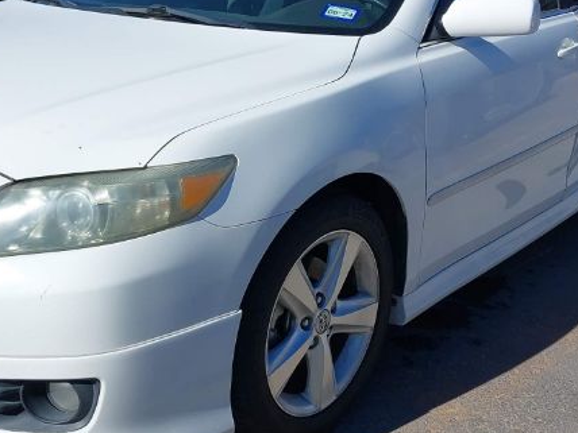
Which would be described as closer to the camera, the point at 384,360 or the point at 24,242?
the point at 24,242

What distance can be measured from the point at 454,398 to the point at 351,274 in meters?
0.63

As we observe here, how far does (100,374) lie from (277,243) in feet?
1.84

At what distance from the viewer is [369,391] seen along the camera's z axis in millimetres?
3063

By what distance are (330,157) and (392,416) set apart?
0.95m

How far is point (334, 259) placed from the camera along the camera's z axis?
8.52ft

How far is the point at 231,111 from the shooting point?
2.28 m

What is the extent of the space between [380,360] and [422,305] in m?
0.30

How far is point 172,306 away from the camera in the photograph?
2.07m

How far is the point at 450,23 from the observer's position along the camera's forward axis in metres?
2.93

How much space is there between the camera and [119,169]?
206cm

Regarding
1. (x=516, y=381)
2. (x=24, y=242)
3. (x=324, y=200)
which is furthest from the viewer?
(x=516, y=381)

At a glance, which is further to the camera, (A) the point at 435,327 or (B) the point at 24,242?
(A) the point at 435,327

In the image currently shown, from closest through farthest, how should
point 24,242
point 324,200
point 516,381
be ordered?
point 24,242, point 324,200, point 516,381

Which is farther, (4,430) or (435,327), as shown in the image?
(435,327)

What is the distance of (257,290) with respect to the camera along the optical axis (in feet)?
7.48

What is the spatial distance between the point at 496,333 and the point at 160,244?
1899 millimetres

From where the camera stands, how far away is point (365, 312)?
2.78 m

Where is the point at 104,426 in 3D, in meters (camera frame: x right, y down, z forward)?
(-0.42, 0.48, 2.08)

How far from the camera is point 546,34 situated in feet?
11.7

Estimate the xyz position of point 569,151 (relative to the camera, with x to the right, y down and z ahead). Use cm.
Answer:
(114, -27, 388)

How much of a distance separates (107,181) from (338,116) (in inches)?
28.3

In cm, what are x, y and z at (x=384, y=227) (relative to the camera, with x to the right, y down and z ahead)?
(28, 3, 277)
